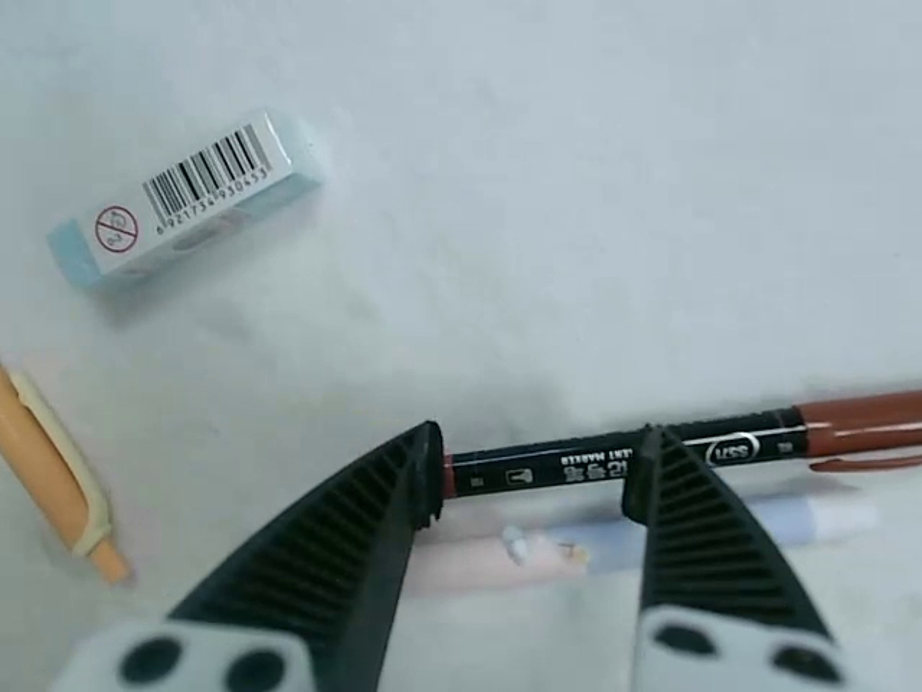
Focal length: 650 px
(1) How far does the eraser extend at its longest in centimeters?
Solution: 6.1 cm
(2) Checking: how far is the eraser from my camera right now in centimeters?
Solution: 13.6 cm
